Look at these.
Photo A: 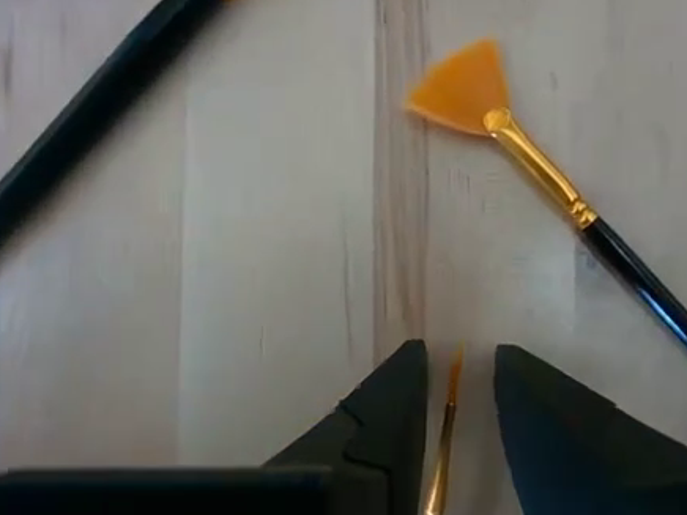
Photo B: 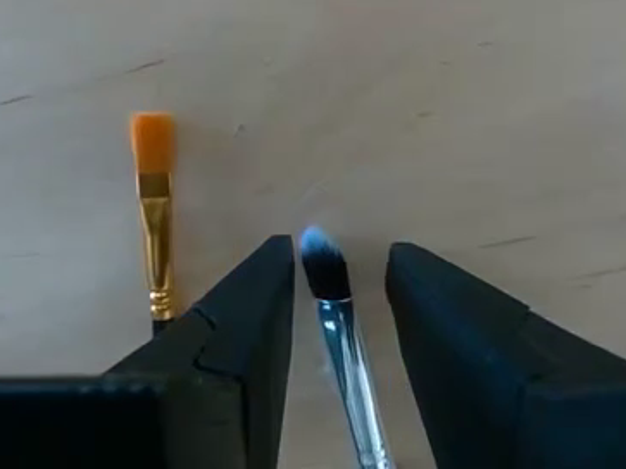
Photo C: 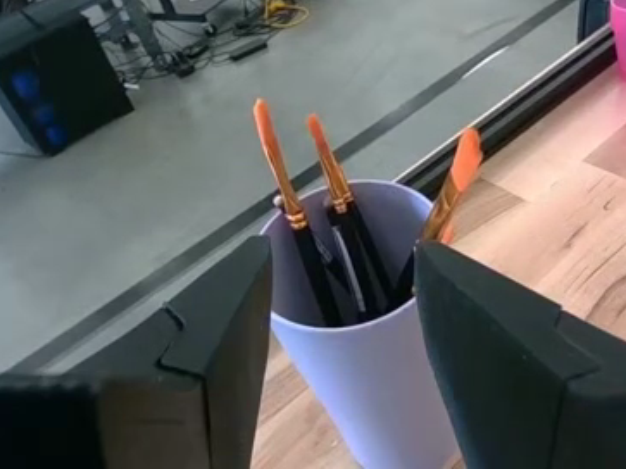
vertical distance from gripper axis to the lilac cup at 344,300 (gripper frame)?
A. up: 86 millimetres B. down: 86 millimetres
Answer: B.
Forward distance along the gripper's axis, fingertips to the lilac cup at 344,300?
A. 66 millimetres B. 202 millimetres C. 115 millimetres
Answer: C.
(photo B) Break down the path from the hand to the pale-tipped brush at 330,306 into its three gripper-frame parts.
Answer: Left: 3 millimetres / down: 9 millimetres / back: 2 millimetres.
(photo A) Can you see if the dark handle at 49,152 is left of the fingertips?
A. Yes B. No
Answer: A.
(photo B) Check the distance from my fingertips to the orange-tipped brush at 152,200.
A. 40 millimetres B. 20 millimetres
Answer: A.
